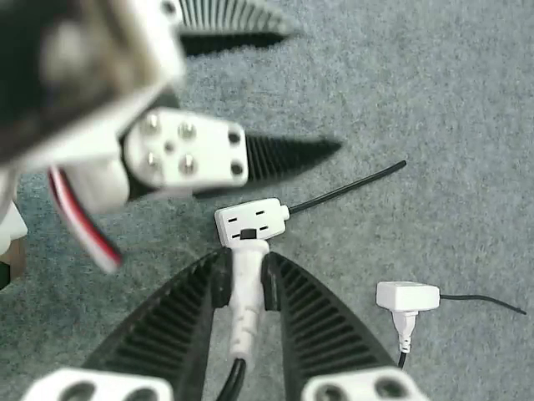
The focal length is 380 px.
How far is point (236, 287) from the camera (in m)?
0.124
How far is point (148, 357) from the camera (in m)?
0.082
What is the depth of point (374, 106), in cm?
33.4
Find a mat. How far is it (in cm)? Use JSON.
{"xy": [434, 100], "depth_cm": 35.6}
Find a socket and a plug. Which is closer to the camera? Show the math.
Socket: pixel (251, 220), depth ≈ 27.9 cm
Plug: pixel (244, 313), depth ≈ 12.0 cm
Compare the depths: 12.0 < 27.9
Closer: plug
